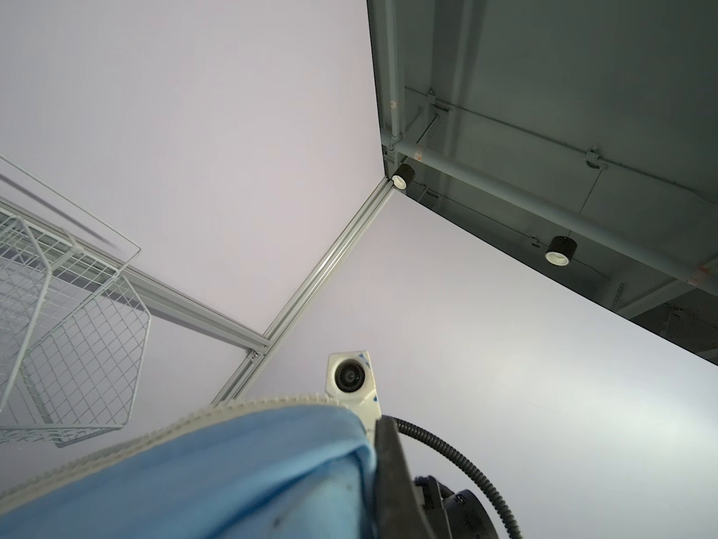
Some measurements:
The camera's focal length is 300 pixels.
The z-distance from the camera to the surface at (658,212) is 236.0 centimeters.
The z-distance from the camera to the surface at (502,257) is 78.3 centimeters.
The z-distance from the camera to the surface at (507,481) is 62.5 centimeters.
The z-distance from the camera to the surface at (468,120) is 283.3 centimeters.
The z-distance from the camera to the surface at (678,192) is 217.9 centimeters.
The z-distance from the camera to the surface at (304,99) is 49.7 centimeters.
